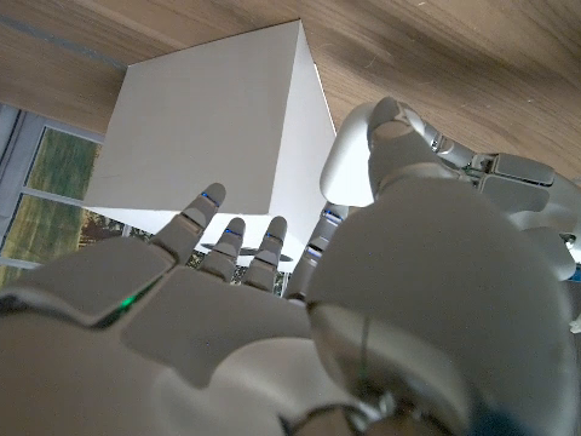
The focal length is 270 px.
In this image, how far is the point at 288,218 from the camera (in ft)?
0.830

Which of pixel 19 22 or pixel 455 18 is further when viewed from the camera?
pixel 19 22

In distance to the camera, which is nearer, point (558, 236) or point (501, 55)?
point (558, 236)

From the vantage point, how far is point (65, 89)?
16.91 inches

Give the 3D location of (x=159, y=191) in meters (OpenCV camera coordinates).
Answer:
(-0.136, -0.025, 0.269)

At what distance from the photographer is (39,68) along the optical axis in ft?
1.283

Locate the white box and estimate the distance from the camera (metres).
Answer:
(207,121), 0.275 metres

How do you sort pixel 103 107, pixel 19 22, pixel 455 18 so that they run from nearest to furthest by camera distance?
1. pixel 455 18
2. pixel 19 22
3. pixel 103 107

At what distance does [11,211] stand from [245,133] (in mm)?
550

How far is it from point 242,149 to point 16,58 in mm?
417

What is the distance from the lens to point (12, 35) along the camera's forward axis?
0.342 meters

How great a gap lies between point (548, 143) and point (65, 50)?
686mm

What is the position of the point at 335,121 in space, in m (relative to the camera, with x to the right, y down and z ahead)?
(0.069, -0.139, 0.433)

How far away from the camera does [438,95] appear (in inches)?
13.99

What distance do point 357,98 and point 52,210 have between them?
1.984 feet

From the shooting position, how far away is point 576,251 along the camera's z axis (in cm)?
23.8

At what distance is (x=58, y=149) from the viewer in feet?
1.738

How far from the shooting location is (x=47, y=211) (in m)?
0.510
